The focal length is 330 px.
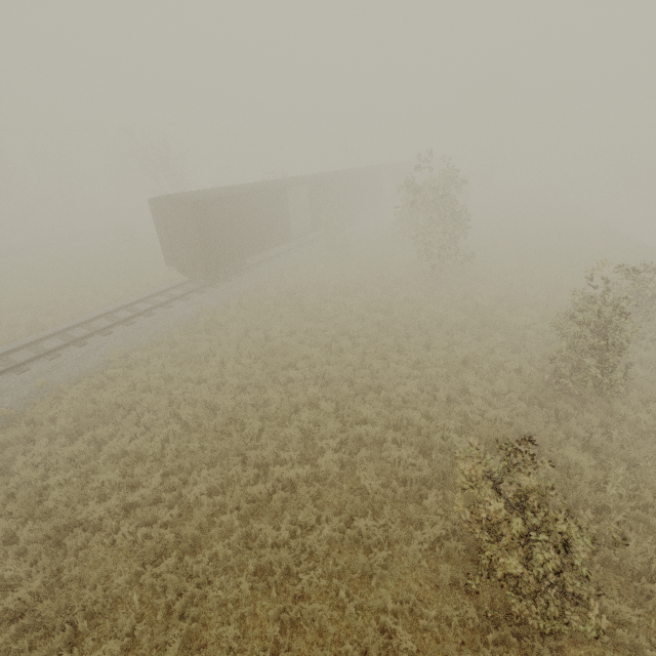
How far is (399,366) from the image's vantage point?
458 inches

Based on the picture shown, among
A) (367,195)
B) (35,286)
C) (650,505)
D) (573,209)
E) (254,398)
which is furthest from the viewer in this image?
(573,209)

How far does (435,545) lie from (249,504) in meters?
4.12

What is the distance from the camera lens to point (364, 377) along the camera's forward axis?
11.3 metres

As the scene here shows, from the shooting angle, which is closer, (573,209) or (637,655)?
(637,655)

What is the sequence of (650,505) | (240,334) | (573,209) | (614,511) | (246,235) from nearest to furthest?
(614,511)
(650,505)
(240,334)
(246,235)
(573,209)

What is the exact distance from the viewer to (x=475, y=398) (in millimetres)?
10516

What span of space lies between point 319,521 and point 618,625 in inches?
217

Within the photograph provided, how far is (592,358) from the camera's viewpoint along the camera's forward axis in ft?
29.4

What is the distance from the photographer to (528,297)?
662 inches

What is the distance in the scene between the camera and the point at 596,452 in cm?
872

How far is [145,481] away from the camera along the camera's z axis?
8078 millimetres

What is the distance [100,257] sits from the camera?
26.9 metres

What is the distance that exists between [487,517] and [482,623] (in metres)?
1.80

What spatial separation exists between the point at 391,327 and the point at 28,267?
28.6 meters

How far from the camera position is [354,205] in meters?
31.4

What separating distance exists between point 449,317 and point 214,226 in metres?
12.9

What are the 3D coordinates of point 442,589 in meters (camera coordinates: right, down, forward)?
(2.15, 4.92, 6.16)

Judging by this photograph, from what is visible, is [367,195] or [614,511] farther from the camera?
[367,195]

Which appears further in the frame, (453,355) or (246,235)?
(246,235)
